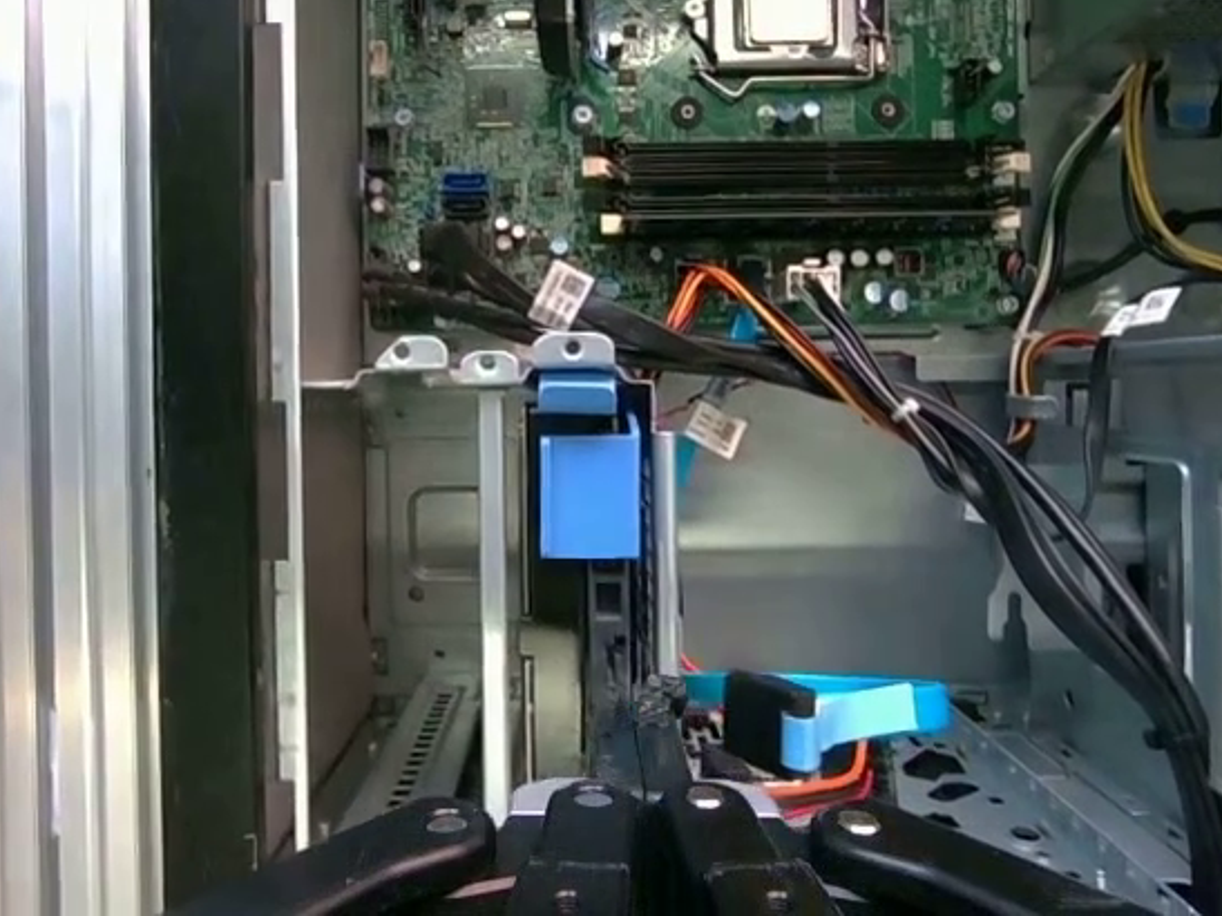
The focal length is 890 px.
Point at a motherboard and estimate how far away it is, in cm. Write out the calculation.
Location: (660, 56)
Endpoints: (367, 86), (1019, 86)
Apparent size = 1019 − 367 = 652 px
Real size ≈ 24.3 cm
Depth = focal length × real size ÷ apparent size = 890 × 24.3 ÷ 652 = 33.2 cm
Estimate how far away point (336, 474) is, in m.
0.297
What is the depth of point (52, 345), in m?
0.344
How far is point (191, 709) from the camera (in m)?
0.170
